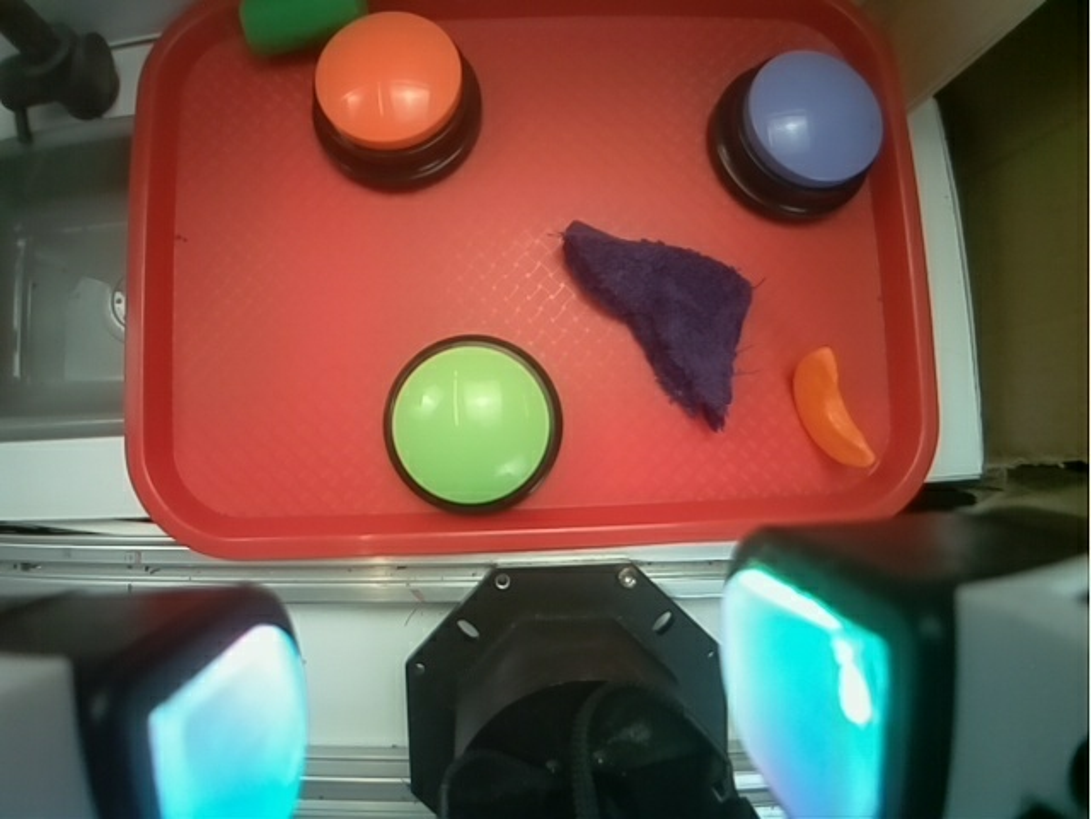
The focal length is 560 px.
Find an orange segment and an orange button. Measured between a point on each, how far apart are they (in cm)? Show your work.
Orange segment: at (834, 410), depth ≈ 27.5 cm
Orange button: at (387, 81), depth ≈ 25.5 cm
Difference in the image plane ≈ 26.7 cm
Depth difference = 27.5 - 25.5 = 2.0 cm
Distance = √(difference in the image plane² + depth difference²) = √(26.7² + 2.0²) = 26.8 cm
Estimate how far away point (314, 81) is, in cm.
26.5
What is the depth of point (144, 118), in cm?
27.5
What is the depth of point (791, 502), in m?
0.289
